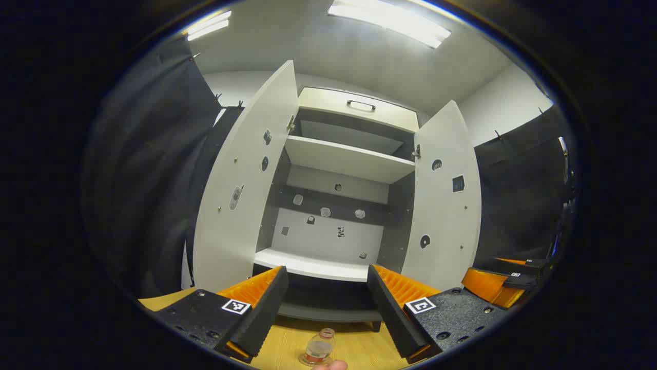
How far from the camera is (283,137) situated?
462 millimetres

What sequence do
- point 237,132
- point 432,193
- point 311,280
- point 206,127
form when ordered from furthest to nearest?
point 206,127, point 311,280, point 432,193, point 237,132

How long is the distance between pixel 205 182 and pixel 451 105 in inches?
46.53

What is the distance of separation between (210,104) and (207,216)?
3.633ft

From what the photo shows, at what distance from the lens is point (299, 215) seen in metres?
0.698

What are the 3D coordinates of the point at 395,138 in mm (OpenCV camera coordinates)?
(281, -230, 611)

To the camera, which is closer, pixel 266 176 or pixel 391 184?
pixel 266 176

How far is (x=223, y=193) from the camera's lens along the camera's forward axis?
228 mm

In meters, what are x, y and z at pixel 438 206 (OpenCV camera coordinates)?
(0.283, 0.054, 0.348)

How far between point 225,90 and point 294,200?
2165 mm

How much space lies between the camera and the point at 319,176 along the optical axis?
0.741 metres

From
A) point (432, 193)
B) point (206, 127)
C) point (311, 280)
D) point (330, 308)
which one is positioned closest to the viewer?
point (432, 193)

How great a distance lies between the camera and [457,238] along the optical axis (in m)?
0.250

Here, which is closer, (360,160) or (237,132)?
(237,132)

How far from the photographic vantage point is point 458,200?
27.8 centimetres

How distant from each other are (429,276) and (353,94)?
0.747 metres

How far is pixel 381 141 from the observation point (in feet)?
2.159

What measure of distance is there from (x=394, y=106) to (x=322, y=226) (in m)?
0.663

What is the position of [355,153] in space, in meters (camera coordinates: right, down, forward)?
(0.093, -0.130, 0.533)

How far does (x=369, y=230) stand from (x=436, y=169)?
435 millimetres

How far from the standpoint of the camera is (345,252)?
0.673 meters

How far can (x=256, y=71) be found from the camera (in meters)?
1.628

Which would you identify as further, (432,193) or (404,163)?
(404,163)
